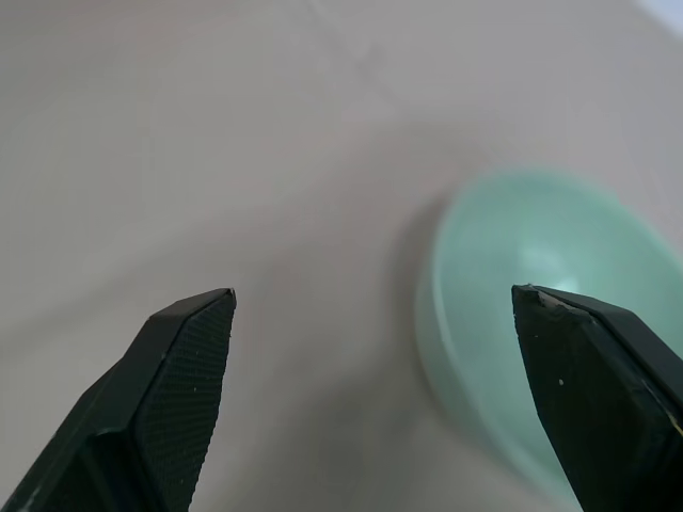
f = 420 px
between the point at (562, 384) and the point at (370, 69) which is further from camera Answer: point at (370, 69)
Please tell me the depth of the point at (193, 405) as seen from the camera. Answer in centimetres. Digits only. Answer: 7.5
how far away is the point at (537, 385) from the camera in this shot
Answer in centimetres. Digits only. Answer: 8.9
Is the point at (79, 420) more than 3 cm from where the picture was taken? Write 1 for yes and 0 for no. Answer: 1
Quick one: depth of the point at (591, 416) (centimetres)? Digits only. Answer: 7.0
Roughly how far is the point at (562, 384) from the point at (79, 420) in the actual scene (centimetres)? Digits only. Answer: 8.1
How far does the point at (574, 393) lie from the point of view of this shot (centimetres)? Digits only. Answer: 7.5
